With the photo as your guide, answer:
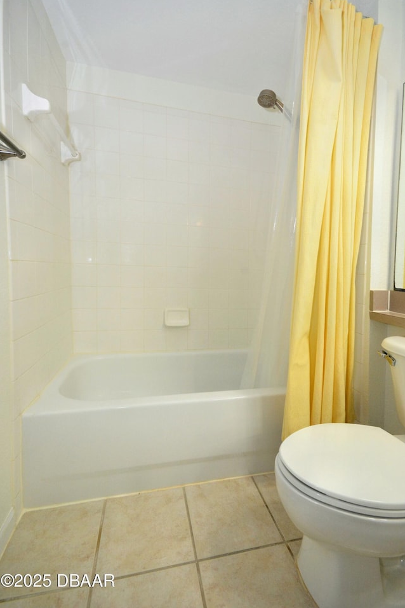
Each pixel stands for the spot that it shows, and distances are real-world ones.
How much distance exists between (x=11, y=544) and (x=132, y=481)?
44cm

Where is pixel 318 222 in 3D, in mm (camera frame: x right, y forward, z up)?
(479, 1106, 336)

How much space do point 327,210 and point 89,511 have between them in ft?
5.20

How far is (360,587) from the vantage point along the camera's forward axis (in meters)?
0.76

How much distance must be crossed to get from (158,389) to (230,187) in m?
1.58

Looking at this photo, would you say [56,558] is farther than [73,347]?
No

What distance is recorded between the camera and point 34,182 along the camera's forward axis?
1218 mm

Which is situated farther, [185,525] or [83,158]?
[83,158]

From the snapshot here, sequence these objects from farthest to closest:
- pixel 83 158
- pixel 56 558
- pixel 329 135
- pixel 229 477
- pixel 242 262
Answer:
pixel 242 262 > pixel 83 158 > pixel 229 477 > pixel 329 135 > pixel 56 558

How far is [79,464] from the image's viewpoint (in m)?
1.12

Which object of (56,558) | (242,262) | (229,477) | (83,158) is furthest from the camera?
(242,262)

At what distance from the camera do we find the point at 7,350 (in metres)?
0.98

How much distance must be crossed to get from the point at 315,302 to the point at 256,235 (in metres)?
0.66

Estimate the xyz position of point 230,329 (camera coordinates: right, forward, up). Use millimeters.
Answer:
(223, 2124, -198)

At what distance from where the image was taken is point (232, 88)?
74.9 inches

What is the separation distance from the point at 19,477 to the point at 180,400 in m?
0.69

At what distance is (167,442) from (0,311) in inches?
33.2

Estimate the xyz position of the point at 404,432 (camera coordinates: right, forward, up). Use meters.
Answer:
(0.91, 1.21, -0.57)

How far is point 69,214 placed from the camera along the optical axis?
177 cm

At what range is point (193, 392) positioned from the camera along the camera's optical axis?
1.96 metres

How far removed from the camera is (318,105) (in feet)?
3.56

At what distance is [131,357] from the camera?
6.14ft

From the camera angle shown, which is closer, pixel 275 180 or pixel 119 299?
pixel 275 180
